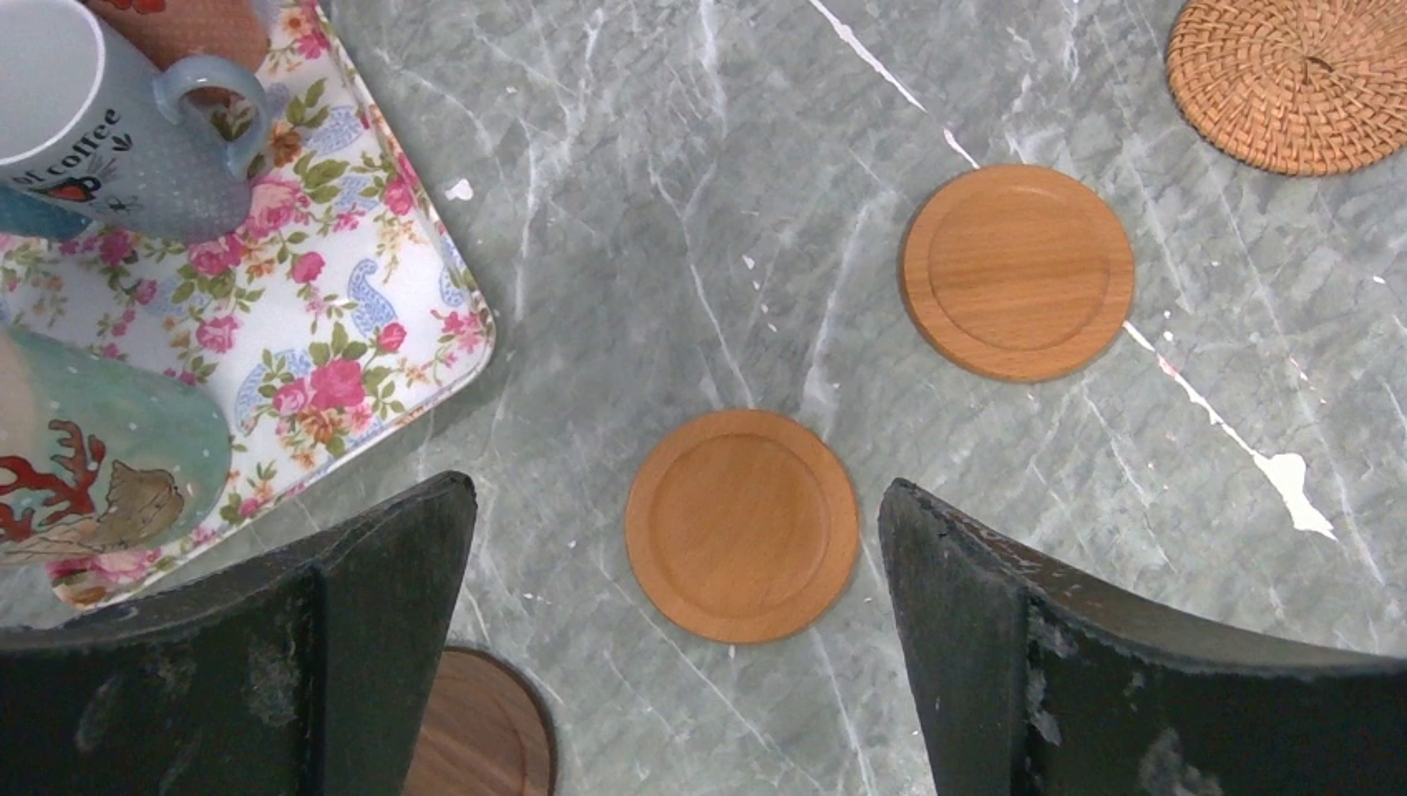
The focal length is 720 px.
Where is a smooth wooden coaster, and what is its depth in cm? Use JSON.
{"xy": [740, 509], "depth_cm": 27.8}
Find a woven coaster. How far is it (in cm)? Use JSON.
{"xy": [1286, 67], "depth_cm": 28.9}
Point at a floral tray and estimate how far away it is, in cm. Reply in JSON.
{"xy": [319, 315], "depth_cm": 31.6}
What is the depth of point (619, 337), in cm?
30.3
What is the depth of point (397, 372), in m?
0.307
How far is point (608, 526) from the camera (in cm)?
28.9
